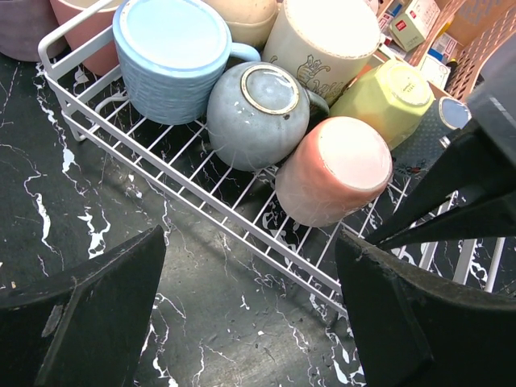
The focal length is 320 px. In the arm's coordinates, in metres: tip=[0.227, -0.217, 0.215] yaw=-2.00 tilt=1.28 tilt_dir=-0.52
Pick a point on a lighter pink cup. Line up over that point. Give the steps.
Lighter pink cup: pixel (337, 171)
Where the gripper would land: (195, 284)
Error right in the image ≈ 0.093 m
Error up in the image ≈ 0.078 m
Image right, in the arm's axes = (cos(yaw), sin(yaw)) = (cos(-2.00), sin(-2.00)) = (-0.416, -0.909)
Image up, in the arm's axes = (-sin(yaw), cos(yaw)) = (0.909, -0.416)
Move = error right * image right + error up * image up = 0.093 * (-0.416, -0.909) + 0.078 * (0.909, -0.416) = (0.032, -0.117) m
New position = tip + move = (0.227, -0.217) + (0.032, -0.117) = (0.259, -0.334) m
Distance to move = sqrt(0.032^2 + (-0.117)^2) = 0.121 m
Already lined up (within 0.02 m)? 0.121 >= 0.02, so no
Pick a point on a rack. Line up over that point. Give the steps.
Rack: pixel (268, 239)
Where the gripper would land: (195, 284)
Error right in the image ≈ 0.043 m
Error up in the image ≈ 0.024 m
Image right, in the arm's axes = (cos(yaw), sin(yaw)) = (cos(-2.00), sin(-2.00)) = (-0.416, -0.909)
Image up, in the arm's axes = (-sin(yaw), cos(yaw)) = (0.909, -0.416)
Move = error right * image right + error up * image up = 0.043 * (-0.416, -0.909) + 0.024 * (0.909, -0.416) = (0.004, -0.049) m
New position = tip + move = (0.227, -0.217) + (0.004, -0.049) = (0.231, -0.266) m
Distance to move = sqrt(0.004^2 + (-0.049)^2) = 0.049 m
Already lined up (within 0.02 m)? 0.049 >= 0.02, so no
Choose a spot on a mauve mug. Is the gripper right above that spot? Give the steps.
Mauve mug: pixel (27, 20)
Where the gripper would land: (195, 284)
Error right in the image ≈ -0.194 m
Error up in the image ≈ 0.241 m
Image right, in the arm's axes = (cos(yaw), sin(yaw)) = (cos(-2.00), sin(-2.00)) = (-0.416, -0.909)
Image up, in the arm's axes = (-sin(yaw), cos(yaw)) = (0.909, -0.416)
Move = error right * image right + error up * image up = -0.194 * (-0.416, -0.909) + 0.241 * (0.909, -0.416) = (0.300, 0.076) m
New position = tip + move = (0.227, -0.217) + (0.300, 0.076) = (0.527, -0.141) m
Distance to move = sqrt(0.300^2 + 0.076^2) = 0.309 m
Lined up (within 0.02 m)? 0.309 >= 0.02, so no
